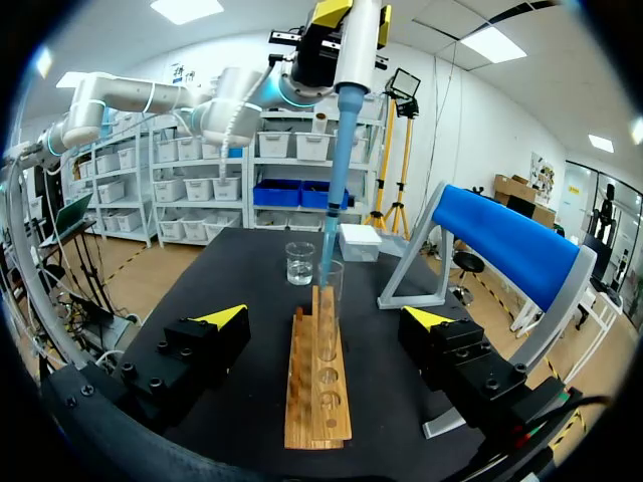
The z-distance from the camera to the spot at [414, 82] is 1.3 m.
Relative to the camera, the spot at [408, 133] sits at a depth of 1.8 m.
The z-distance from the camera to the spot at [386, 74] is 1.9 m.
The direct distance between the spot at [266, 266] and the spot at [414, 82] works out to 1.8 m.
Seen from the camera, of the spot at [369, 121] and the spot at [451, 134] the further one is the spot at [451, 134].
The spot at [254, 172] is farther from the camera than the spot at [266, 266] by 1.4 m.
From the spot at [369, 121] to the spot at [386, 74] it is 1.0 m.
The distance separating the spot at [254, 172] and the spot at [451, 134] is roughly 2.4 m.
